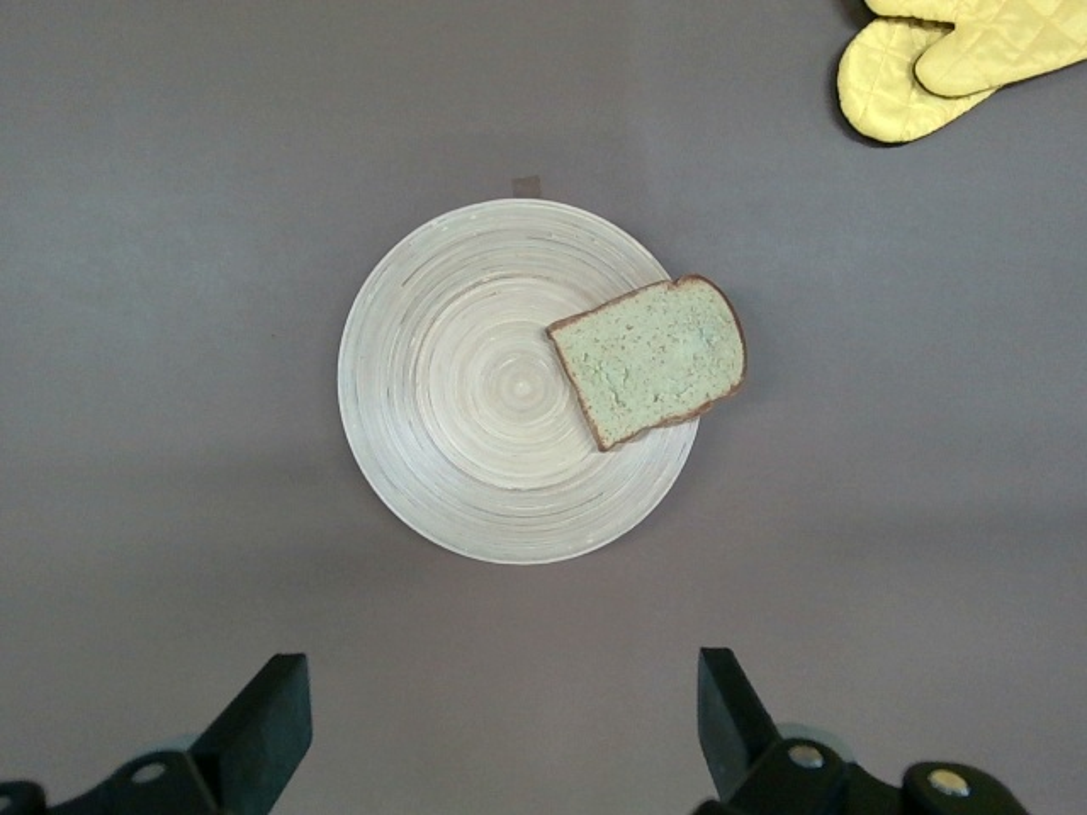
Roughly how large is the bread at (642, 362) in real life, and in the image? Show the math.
Real size ≈ 14.1 cm
Edges: (574, 391), (739, 323)
Apparent size = sqrt((739 - 574)^2 + (391 - 323)^2) = 178 px
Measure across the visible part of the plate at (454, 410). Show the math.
Real size ≈ 30.2 cm
Edges: (475, 204), (546, 562)
Apparent size = sqrt((546 - 475)^2 + (562 - 204)^2) = 365 px
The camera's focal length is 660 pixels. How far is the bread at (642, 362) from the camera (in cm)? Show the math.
Depth = focal length * real size / apparent size = 660 * 14.1 / 178 = 52.3 cm
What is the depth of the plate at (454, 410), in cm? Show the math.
Depth = focal length * real size / apparent size = 660 * 30.2 / 365 = 54.6 cm
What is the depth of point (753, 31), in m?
0.536
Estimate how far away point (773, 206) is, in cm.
55.4
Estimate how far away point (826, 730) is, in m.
0.613
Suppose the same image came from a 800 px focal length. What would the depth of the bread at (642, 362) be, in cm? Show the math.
Depth = focal length * real size / apparent size = 800 * 14.1 / 178 = 63.4 cm
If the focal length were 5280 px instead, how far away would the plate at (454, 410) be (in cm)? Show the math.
Depth = focal length * real size / apparent size = 5280 * 30.2 / 365 = 436.9 cm
